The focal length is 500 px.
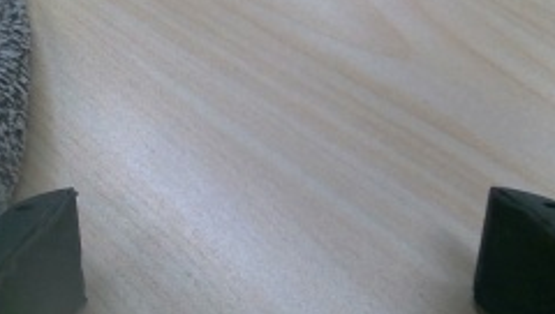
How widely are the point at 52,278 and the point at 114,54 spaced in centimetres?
7.5

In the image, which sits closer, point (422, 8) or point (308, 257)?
point (308, 257)

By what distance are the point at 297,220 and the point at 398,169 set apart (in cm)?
2.7

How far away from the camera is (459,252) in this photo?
4.30 inches

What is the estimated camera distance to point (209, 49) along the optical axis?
13.5cm

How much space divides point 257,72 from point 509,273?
76 mm

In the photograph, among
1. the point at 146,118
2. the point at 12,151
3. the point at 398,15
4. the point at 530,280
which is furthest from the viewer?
the point at 398,15

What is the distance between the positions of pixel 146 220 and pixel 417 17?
93mm

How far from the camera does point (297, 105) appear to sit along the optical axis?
0.418 feet

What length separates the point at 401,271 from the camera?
0.11 m

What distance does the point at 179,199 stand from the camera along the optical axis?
0.11 m

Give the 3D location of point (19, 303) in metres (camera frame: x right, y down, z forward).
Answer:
(-0.035, 0.020, 0.065)

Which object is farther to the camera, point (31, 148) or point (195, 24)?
point (195, 24)

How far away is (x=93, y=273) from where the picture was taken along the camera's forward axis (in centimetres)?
10.1

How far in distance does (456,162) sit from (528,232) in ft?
0.14

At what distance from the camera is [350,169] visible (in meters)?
0.12

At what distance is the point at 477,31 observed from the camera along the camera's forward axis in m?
0.14

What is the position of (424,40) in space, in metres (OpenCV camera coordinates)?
(0.039, -0.031, 0.141)

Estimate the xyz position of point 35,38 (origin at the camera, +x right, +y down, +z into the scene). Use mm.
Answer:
(-66, -33, 134)

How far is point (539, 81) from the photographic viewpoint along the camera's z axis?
136 millimetres

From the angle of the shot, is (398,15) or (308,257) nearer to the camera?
(308,257)

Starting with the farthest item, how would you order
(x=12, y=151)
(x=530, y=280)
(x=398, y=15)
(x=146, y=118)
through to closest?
1. (x=398, y=15)
2. (x=146, y=118)
3. (x=12, y=151)
4. (x=530, y=280)

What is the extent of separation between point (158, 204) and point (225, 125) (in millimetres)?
26
